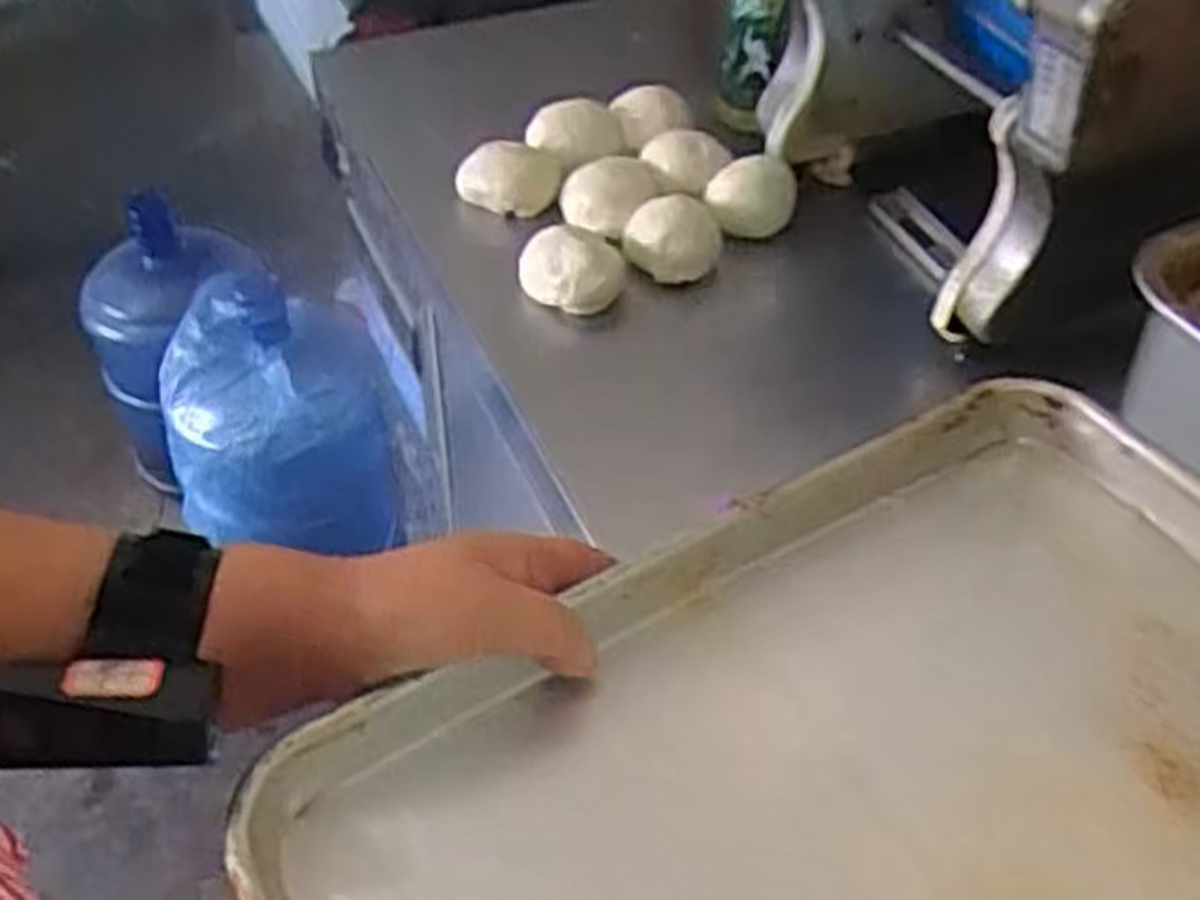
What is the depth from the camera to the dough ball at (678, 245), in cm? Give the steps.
Opposite edges: (620, 239), (722, 239)
True span across the view ≈ 7.4 cm
Span in the image = 722 - 620 = 102 px
Focal length ≈ 1190 px
Depth = focal length · true span / span in the image = 1190 · 7.4 / 102 = 86.3 cm
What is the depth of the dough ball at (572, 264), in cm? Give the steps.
Opposite edges: (517, 270), (627, 270)
True span across the view ≈ 7.7 cm
Span in the image = 627 - 517 = 110 px
Depth = focal length · true span / span in the image = 1190 · 7.7 / 110 = 83.3 cm
